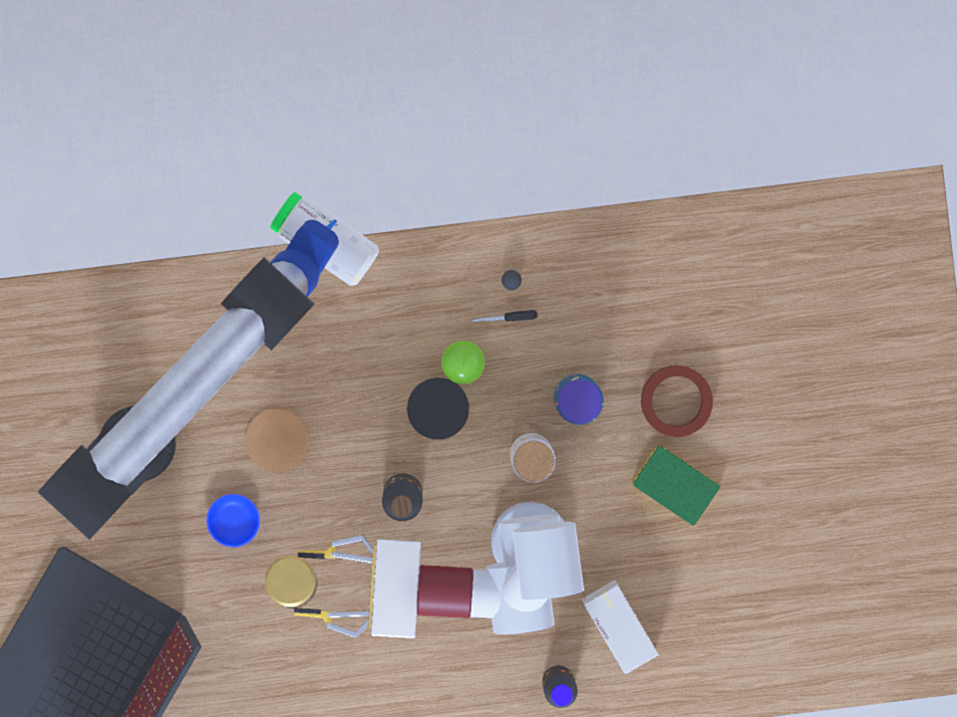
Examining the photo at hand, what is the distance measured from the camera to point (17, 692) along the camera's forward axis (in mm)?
5279

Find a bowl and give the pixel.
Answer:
(232,520)

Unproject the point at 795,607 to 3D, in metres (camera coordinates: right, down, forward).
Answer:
(0.479, 0.378, 5.301)

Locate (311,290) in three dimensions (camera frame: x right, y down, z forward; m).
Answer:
(-0.230, -0.094, 4.827)

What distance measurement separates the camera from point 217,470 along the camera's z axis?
527.9 centimetres

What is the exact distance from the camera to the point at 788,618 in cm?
530.2

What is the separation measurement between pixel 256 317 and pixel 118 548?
70.0 centimetres

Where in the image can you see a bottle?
[402,497]

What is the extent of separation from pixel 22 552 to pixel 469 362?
735mm

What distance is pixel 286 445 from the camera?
17.304ft

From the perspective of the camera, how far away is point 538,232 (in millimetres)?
5268

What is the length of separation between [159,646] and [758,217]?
3.646 feet

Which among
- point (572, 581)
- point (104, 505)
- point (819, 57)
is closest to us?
point (104, 505)

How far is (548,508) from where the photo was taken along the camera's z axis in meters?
5.257

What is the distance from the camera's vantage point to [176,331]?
526.8 centimetres

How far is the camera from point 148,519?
5281 mm

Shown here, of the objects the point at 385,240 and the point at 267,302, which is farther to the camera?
the point at 385,240

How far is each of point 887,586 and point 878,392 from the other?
0.964ft
